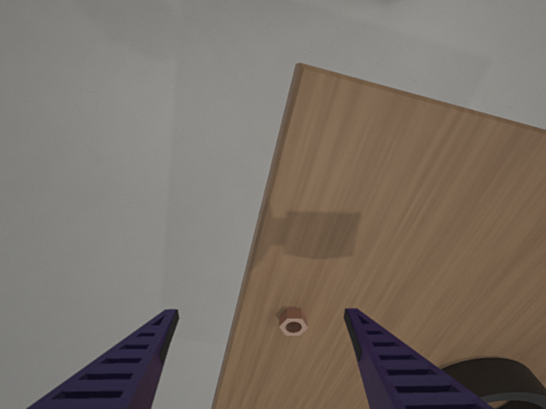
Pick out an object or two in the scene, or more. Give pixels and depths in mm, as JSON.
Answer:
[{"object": "nut", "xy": [293, 326], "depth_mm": 178}]

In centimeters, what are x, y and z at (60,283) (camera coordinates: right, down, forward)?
(-103.3, 38.5, 130.4)

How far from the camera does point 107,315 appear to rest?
1.406 metres

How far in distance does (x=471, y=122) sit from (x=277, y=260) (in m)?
0.118

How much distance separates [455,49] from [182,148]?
976 mm

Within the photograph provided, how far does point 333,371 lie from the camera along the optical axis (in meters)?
0.206

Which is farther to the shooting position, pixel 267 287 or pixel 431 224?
pixel 267 287

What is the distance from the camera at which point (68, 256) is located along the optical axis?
1.228m

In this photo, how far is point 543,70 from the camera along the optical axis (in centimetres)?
88.2

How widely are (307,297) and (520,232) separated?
126 millimetres

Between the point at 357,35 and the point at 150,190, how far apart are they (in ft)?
3.039

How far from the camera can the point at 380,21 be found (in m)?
0.820

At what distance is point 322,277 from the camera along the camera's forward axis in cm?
16.3

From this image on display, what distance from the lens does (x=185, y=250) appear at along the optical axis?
1.213 m

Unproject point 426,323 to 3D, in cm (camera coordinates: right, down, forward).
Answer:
(10.5, 8.1, 18.2)

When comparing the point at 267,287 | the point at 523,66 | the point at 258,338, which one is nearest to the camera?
the point at 267,287

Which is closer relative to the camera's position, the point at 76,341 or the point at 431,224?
the point at 431,224

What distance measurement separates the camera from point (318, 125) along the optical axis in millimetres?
122
